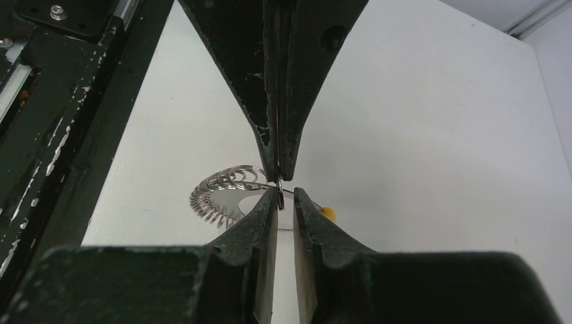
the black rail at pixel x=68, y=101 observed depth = 26.5 centimetres
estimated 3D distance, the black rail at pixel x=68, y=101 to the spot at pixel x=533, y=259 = 60.5 centimetres
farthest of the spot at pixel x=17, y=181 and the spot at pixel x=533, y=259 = the spot at pixel x=533, y=259
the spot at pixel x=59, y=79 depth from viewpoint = 26.9 centimetres
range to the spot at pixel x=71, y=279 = 3.1 centimetres
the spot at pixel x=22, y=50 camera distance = 26.4 centimetres
